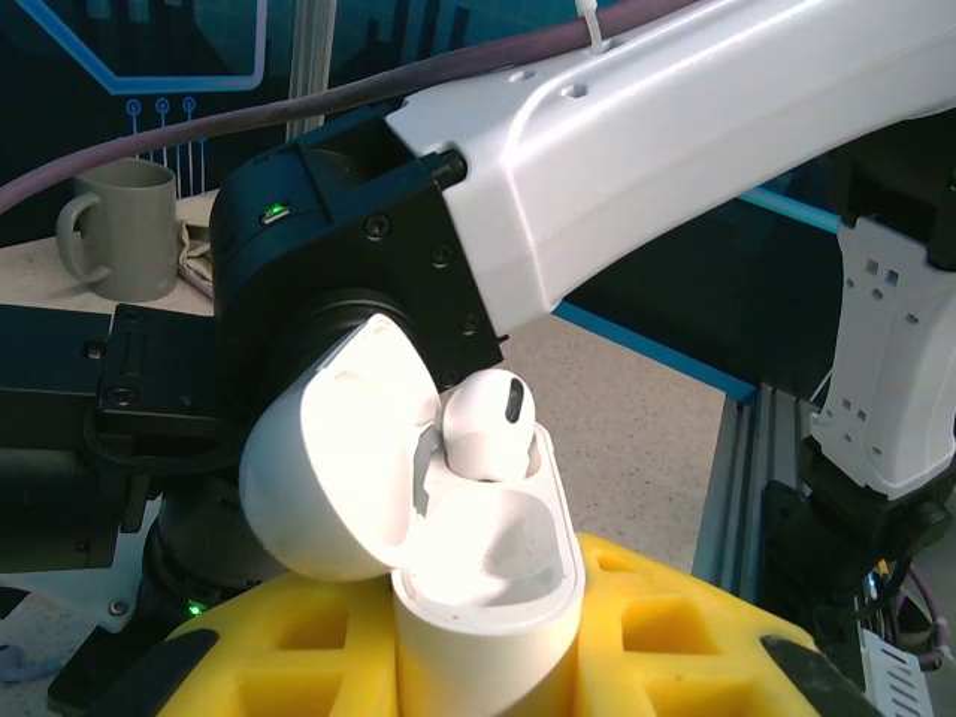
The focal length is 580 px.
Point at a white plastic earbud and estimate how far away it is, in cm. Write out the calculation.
Position in the image: (486, 427)
Opposite edges: (442, 425), (534, 425)
Size in the image = 534 - 442 = 92 px
Real size ≈ 1.4 cm
Depth = focal length · real size / size in the image = 580 · 1.4 / 92 = 8.8 cm
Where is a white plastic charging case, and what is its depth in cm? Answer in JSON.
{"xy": [486, 598], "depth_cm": 6.2}
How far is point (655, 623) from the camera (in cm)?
6.8
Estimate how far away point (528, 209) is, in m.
0.135
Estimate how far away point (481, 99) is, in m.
0.142
